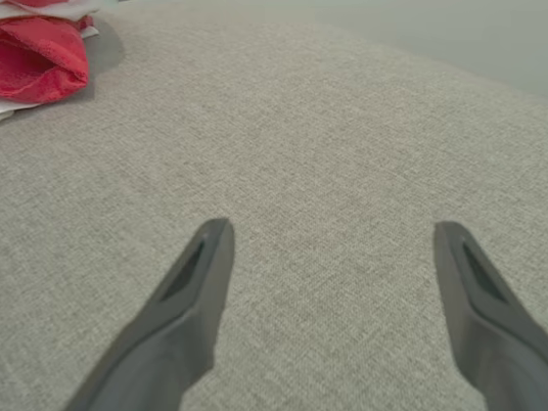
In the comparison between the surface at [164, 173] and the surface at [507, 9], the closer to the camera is the surface at [164, 173].
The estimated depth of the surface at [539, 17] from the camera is 546mm.
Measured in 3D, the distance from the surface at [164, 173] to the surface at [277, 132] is 63mm.
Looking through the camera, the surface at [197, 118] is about 282mm away.
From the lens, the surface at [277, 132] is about 267mm away.
